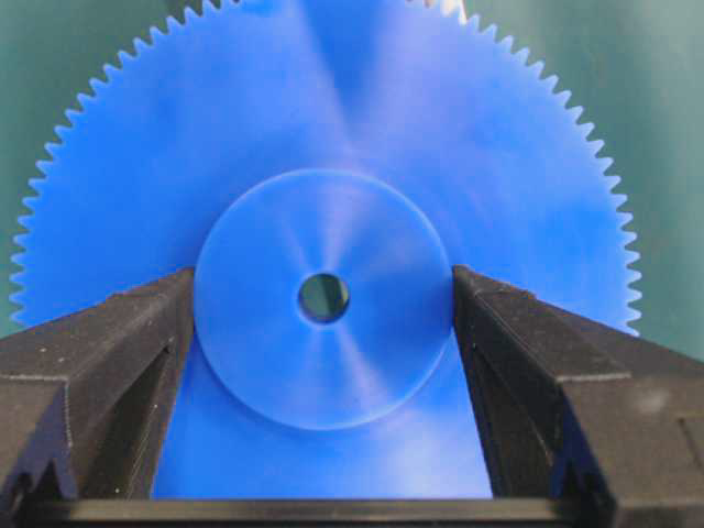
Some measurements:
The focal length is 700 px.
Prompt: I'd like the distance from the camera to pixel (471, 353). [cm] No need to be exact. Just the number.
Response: 14

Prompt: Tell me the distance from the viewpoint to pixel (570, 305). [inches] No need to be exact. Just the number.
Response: 7

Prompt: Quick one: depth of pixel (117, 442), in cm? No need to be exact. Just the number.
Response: 13

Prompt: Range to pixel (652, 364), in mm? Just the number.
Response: 99

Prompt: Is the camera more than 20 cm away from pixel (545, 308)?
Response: No.

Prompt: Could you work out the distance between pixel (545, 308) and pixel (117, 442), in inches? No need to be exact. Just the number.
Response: 3

